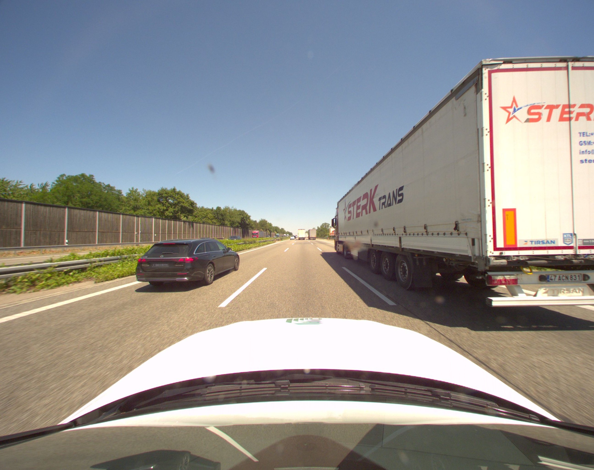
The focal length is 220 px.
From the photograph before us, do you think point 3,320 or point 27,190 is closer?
point 3,320

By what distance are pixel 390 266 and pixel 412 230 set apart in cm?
222

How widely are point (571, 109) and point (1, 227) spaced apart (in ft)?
120

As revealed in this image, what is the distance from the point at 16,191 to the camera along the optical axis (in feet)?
138

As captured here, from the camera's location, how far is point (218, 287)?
6.76 meters

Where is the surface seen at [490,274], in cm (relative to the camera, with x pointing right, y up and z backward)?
(352, -75, -414)

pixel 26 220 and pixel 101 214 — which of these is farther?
pixel 101 214

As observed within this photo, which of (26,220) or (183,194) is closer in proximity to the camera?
(26,220)

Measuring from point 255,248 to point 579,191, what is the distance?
2809cm

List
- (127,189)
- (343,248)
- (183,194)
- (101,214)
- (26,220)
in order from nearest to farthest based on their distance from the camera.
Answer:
(343,248) < (26,220) < (101,214) < (127,189) < (183,194)

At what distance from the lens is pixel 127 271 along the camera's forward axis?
420 centimetres

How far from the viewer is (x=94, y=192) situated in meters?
37.6

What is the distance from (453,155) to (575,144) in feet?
5.46

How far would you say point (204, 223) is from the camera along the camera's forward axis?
70771mm

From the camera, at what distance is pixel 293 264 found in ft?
38.7

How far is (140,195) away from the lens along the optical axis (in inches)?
1743

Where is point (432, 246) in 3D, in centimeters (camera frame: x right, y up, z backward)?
(278, -26, -470)

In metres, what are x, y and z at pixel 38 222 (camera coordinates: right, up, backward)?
(-28.42, 1.16, -24.02)

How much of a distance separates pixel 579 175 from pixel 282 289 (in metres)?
5.69

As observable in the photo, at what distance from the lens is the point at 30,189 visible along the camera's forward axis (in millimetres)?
43778

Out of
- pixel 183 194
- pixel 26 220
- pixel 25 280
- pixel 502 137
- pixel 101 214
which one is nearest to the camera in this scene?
pixel 502 137

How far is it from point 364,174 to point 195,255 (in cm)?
710

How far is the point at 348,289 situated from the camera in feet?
20.5
